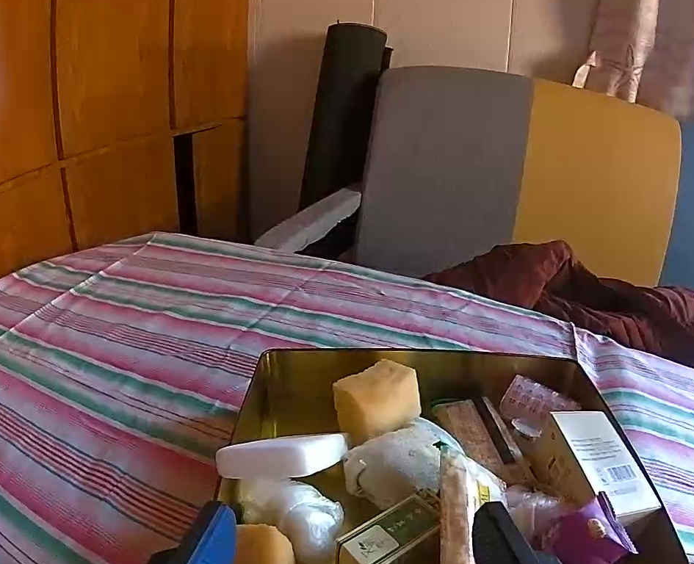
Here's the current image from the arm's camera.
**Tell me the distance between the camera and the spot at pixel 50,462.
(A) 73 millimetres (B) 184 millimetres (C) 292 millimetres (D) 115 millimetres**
C

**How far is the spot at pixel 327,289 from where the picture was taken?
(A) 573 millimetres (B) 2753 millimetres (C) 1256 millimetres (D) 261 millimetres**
A

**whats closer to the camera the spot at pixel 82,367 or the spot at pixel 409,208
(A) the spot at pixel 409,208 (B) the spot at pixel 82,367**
B

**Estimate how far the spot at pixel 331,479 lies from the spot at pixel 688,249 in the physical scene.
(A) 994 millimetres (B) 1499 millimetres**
A

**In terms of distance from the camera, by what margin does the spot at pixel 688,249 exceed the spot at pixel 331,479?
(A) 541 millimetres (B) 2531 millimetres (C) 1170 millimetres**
A

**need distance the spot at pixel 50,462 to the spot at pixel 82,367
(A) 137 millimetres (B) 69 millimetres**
A

